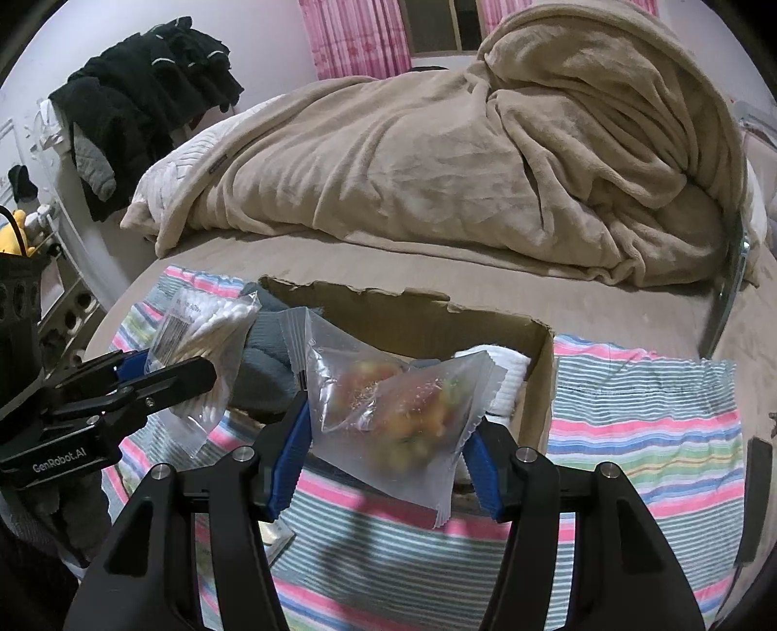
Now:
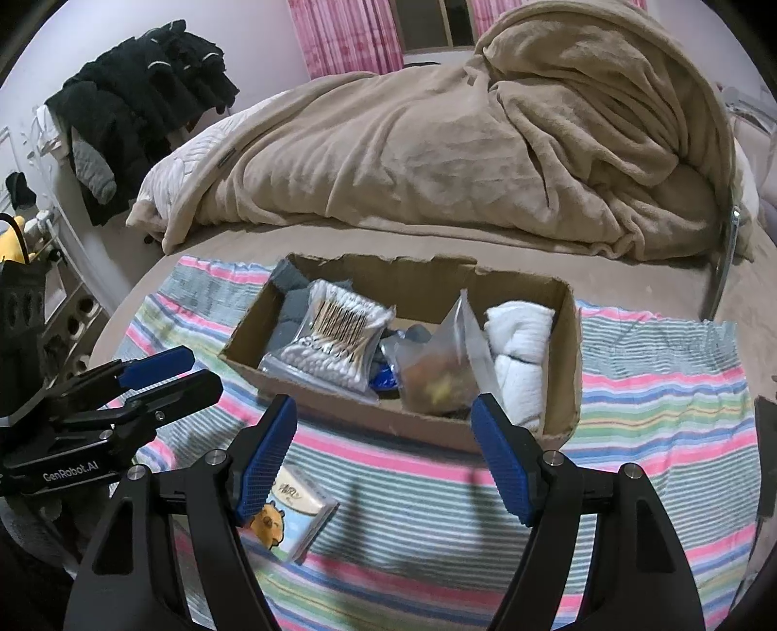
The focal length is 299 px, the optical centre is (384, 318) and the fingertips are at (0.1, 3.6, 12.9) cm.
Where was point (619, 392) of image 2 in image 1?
[599, 441]
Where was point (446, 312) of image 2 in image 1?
[415, 350]
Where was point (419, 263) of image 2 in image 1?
[389, 296]
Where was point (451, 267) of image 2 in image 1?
[423, 302]
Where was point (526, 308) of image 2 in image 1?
[498, 356]
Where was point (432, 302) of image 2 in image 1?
[404, 335]
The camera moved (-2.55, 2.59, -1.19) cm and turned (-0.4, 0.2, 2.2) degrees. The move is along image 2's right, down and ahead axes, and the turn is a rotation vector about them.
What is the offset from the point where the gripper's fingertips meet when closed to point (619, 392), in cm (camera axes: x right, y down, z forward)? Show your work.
Match in image 1: (599, 441)
Lens distortion: too large to triangulate
Depth by eye ≈ 18.9 cm
Right of the camera ≈ 19.8 cm
Down from the camera ≈ 6.3 cm
From the fingertips = (right, down, depth) - fingertips = (19.8, 6.3, 18.9) - (0.1, 3.6, 12.9) = (19.7, 2.7, 6.0) cm
Between the fingers? no
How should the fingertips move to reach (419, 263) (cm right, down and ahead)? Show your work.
Match in image 1: (389, 296)
Lens distortion: small
With the camera's turn undone = (389, 296) rotated by (0.4, -0.2, -2.2) degrees = (387, 294)
Shift in x = 387 - 419 = -32 px
Pixels from centre = 387 - 384 = 3 px
Depth = (focal length × move right - pixels from centre × move ahead) / shift = (299 × (-2.55) - 3 × (-1.19)) / (-32) = (-762.45 - (-3.57)) / (-32) = -758.88 / (-32) = 23.7 cm
Right of the camera = (x - centre x) × depth / focal length = (419 - 384) × 23.7 / 299 = 2.8 cm
Down from the camera = (y - centre y) × depth / focal length = (263 - 318) × 23.7 / 299 = -4.4 cm
From the fingertips = (right, down, depth) - fingertips = (2.8, -4.4, 23.7) - (0.1, 3.6, 12.9) = (2.7, -8.0, 10.8) cm
Between the fingers? no
